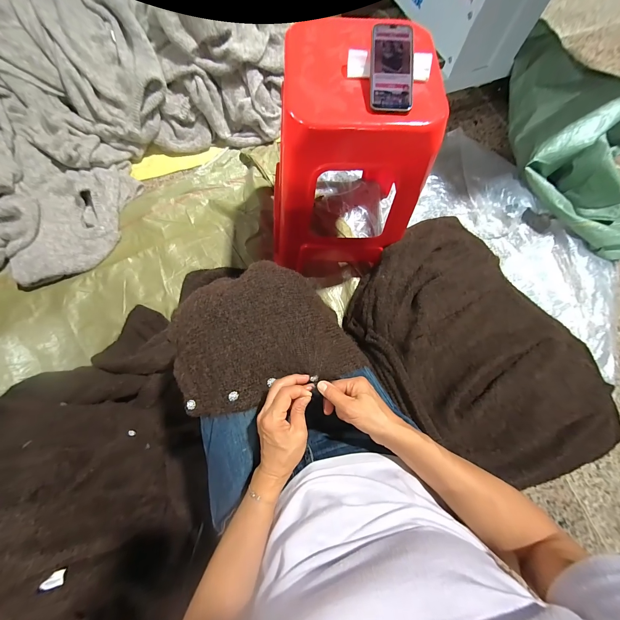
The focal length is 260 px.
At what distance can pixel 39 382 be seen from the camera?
2.136ft

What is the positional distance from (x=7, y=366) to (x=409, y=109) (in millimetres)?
1263

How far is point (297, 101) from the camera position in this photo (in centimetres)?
47.3

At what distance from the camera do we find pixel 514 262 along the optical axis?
3.181 ft

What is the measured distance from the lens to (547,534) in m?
0.294

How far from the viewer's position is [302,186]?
580 mm

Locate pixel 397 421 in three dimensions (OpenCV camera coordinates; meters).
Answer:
(0.117, 0.149, 0.354)

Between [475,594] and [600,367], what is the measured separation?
3.473 ft

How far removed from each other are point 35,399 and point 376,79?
0.968 m

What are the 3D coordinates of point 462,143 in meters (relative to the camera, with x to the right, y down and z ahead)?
(0.642, -0.700, 1.112)

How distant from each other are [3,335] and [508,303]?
5.243 feet

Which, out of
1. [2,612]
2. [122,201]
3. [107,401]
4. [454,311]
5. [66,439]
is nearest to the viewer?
[2,612]

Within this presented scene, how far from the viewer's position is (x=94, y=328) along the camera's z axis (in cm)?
83.7

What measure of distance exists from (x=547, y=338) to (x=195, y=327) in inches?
38.18

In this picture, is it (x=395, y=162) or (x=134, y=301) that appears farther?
(x=134, y=301)

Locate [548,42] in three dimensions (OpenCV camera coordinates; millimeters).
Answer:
(944, -1059, 1049)

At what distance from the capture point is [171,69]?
92.4 cm

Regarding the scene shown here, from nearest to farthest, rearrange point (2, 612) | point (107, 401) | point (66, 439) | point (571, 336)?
point (2, 612), point (66, 439), point (107, 401), point (571, 336)

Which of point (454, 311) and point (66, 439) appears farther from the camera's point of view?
point (454, 311)

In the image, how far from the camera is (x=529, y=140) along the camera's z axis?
0.957 meters

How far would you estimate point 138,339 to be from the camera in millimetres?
816

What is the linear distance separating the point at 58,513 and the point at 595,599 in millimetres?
673

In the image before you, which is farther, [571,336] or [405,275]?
[571,336]
